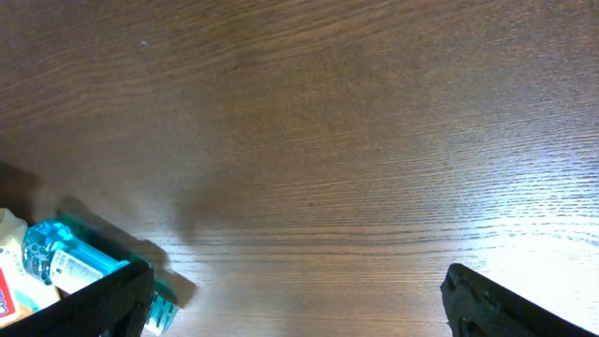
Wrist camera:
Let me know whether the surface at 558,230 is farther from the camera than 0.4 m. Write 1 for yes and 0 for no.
0

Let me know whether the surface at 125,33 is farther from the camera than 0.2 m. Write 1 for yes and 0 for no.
1

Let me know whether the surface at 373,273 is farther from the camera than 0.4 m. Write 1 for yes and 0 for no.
0

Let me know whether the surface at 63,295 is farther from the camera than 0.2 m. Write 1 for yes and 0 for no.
1

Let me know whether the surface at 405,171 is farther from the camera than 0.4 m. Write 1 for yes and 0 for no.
0

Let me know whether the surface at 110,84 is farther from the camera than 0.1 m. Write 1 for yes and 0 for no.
1

